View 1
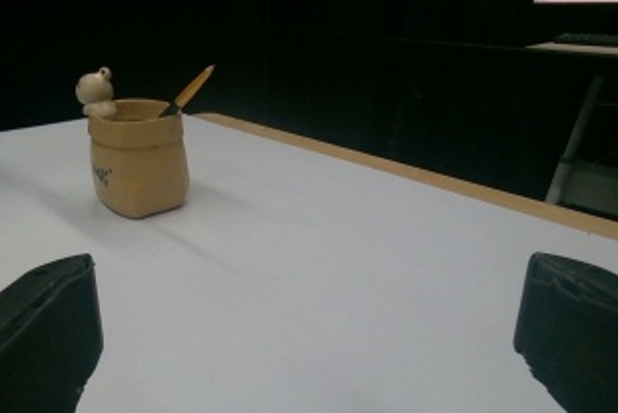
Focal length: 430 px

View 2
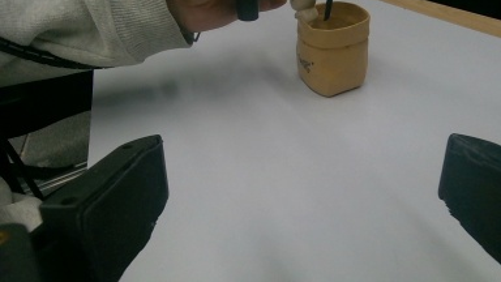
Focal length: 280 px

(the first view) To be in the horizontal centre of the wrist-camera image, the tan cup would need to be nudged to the right.
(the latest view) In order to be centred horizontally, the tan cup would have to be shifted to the left.
